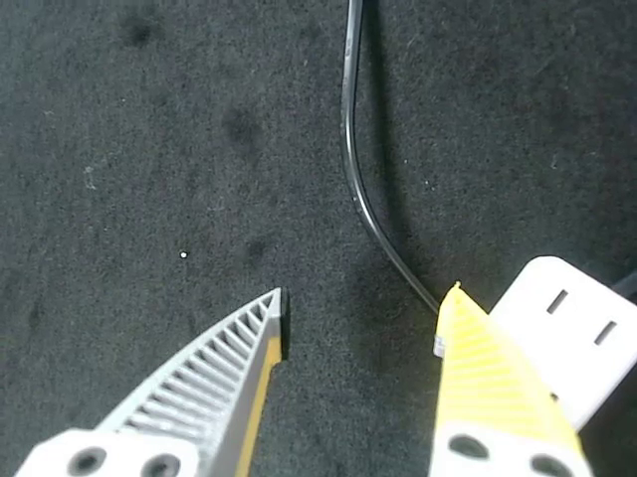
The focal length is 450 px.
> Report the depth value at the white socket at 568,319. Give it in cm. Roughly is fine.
approximately 11 cm
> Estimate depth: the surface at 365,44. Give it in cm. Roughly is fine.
approximately 15 cm
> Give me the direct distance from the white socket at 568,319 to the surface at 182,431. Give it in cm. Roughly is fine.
approximately 9 cm
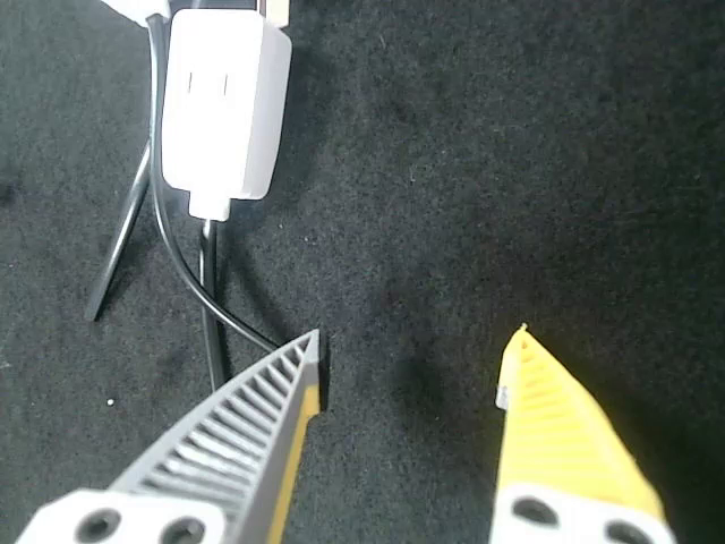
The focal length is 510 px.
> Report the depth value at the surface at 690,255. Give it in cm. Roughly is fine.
approximately 12 cm
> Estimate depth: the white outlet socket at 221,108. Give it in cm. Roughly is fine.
approximately 14 cm
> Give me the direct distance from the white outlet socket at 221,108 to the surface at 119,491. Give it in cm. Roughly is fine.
approximately 10 cm
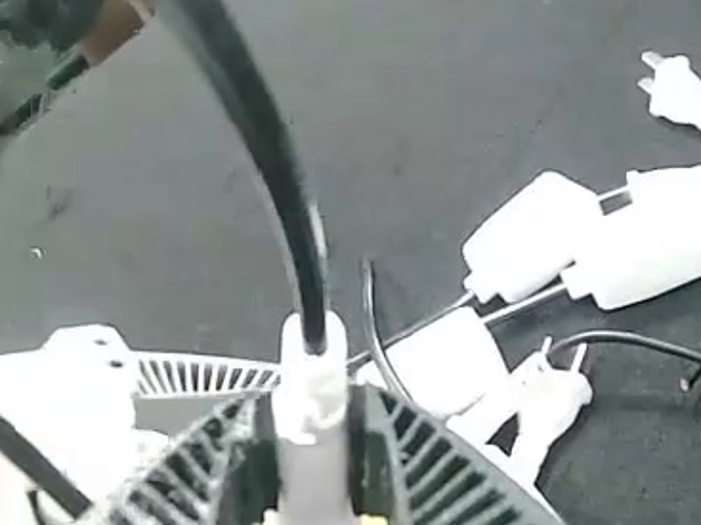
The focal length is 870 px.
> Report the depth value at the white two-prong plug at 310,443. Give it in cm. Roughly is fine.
approximately 12 cm
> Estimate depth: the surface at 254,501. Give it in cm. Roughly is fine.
approximately 12 cm
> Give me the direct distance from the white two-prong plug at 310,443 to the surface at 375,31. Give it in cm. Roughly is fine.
approximately 45 cm
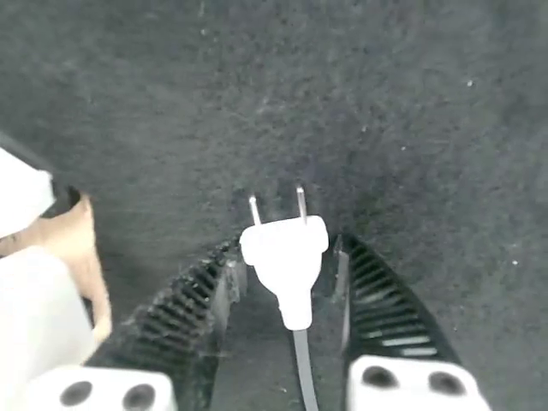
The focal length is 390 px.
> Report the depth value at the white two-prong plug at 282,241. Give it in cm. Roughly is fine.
approximately 11 cm
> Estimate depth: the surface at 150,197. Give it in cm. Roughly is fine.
approximately 11 cm
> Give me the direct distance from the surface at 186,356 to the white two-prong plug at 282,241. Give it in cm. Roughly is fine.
approximately 4 cm
